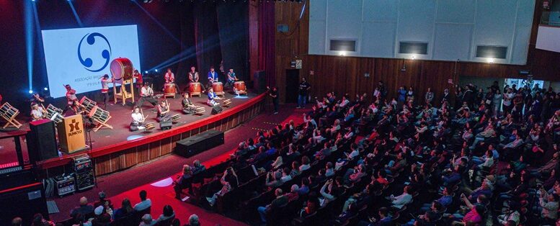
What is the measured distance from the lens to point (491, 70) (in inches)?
693

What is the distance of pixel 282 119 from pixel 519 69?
9050 mm

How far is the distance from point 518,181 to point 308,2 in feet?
41.3

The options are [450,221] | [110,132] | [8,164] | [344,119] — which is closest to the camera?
[450,221]

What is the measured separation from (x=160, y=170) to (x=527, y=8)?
45.9 feet

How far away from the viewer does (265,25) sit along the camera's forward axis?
1902cm

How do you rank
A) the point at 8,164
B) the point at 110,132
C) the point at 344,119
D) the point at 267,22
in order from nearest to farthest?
1. the point at 8,164
2. the point at 110,132
3. the point at 344,119
4. the point at 267,22

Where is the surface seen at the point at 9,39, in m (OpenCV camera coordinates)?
(-7.79, -2.12, 13.21)

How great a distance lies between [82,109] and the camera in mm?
13297

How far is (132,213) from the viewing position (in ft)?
26.8

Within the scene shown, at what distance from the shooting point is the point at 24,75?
13.8 meters

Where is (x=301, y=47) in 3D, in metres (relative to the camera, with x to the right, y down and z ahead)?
(0.95, -2.90, 20.19)

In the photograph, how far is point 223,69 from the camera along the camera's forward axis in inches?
760

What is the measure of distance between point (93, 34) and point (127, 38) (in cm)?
153

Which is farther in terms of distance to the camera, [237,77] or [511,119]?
[237,77]

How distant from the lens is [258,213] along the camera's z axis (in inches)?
357

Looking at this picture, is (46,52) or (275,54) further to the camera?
(275,54)

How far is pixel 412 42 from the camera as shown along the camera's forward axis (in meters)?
18.7

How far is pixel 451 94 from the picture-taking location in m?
18.5

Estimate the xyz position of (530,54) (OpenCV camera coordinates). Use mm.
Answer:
(9224, -2160, 16906)

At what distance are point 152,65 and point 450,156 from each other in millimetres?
12188

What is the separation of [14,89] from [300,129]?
8.57 m

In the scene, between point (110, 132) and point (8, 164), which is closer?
point (8, 164)
